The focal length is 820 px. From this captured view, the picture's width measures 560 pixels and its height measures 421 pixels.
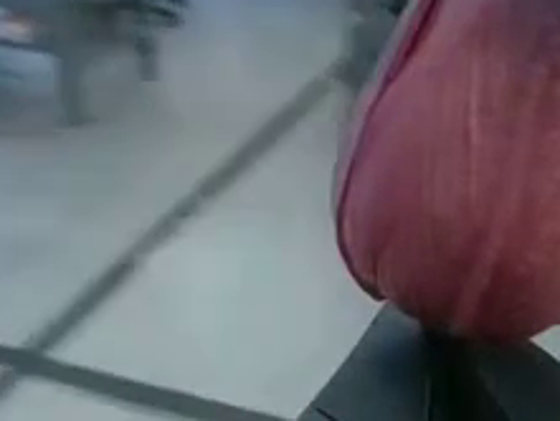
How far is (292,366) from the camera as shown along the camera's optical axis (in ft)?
6.993

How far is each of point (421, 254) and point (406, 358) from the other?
1.2 centimetres

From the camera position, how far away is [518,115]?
8.4 centimetres

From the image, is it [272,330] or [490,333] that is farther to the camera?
[272,330]

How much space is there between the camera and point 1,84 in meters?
3.852

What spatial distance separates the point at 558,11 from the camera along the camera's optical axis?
0.268 ft

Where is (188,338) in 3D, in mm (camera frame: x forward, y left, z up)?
(2253, 236, -342)

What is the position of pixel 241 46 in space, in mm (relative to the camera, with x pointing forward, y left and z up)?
(4240, 180, 834)

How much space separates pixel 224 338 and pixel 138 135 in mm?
1356

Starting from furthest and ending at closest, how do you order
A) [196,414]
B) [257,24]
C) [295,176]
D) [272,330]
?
1. [257,24]
2. [295,176]
3. [272,330]
4. [196,414]

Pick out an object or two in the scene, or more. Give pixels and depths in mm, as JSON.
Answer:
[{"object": "maroon tulip", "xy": [518, 87], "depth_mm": 84}]

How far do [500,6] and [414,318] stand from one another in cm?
3.6

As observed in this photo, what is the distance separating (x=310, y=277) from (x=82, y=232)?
78.6cm

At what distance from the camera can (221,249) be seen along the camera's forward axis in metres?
2.624

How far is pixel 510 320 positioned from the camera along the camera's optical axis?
0.090 m

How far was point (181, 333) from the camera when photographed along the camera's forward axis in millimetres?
2266

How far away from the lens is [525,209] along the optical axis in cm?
8.6

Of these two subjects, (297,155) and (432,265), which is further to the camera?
(297,155)
